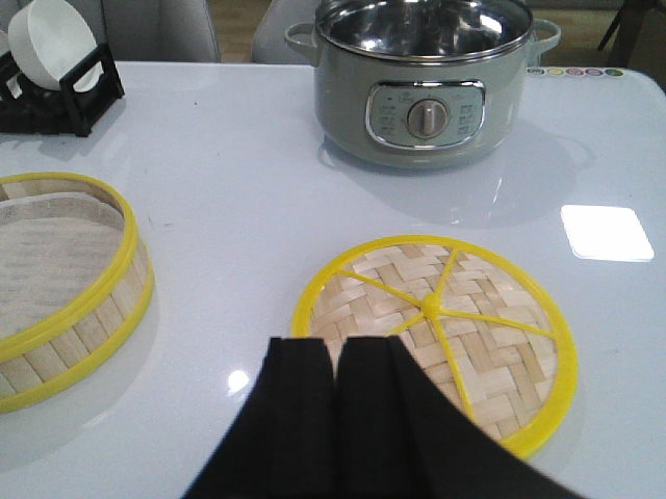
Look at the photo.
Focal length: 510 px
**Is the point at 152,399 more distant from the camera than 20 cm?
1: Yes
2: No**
1: Yes

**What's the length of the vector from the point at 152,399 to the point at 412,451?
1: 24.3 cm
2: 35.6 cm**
2: 35.6 cm

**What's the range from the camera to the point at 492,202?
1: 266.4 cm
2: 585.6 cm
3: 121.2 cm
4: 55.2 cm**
4: 55.2 cm

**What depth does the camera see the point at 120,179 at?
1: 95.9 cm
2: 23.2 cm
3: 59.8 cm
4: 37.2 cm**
3: 59.8 cm

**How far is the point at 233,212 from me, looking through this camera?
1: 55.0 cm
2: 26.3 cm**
1: 55.0 cm

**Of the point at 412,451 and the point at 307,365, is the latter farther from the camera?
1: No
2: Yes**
2: Yes

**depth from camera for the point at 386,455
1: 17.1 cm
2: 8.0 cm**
2: 8.0 cm

